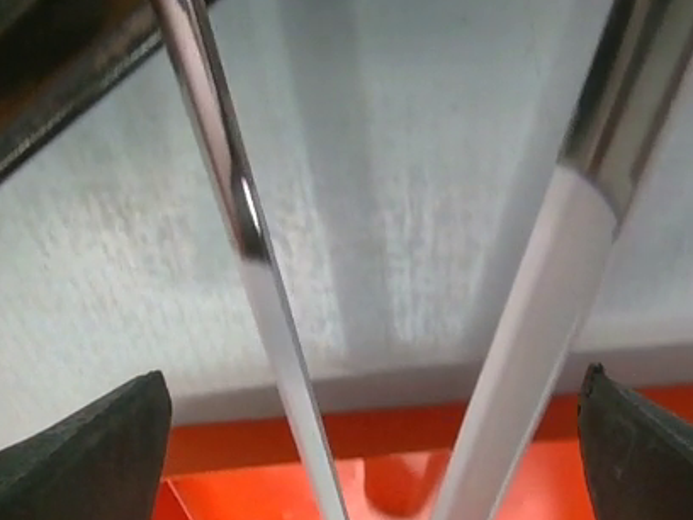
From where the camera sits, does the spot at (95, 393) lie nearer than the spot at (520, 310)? No
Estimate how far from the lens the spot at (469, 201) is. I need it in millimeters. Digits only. 141
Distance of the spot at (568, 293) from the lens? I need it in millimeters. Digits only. 129
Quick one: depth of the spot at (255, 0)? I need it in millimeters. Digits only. 122
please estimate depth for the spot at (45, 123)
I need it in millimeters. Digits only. 115
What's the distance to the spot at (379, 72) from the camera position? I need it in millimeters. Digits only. 127
